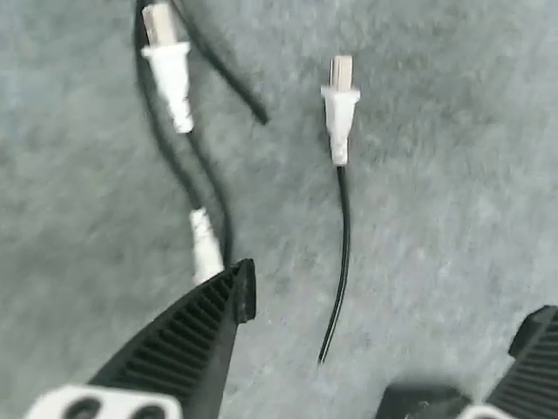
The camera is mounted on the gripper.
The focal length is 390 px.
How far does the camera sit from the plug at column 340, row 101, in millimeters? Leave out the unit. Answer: 198
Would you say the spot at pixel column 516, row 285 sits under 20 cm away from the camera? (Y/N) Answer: N
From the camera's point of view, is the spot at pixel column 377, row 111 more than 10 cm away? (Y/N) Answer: Y
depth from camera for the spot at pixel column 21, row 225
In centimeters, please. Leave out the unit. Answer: 18.7
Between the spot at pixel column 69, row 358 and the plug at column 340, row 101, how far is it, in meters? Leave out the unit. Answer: 0.194
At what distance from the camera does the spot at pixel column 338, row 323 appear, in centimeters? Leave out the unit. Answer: 24.7
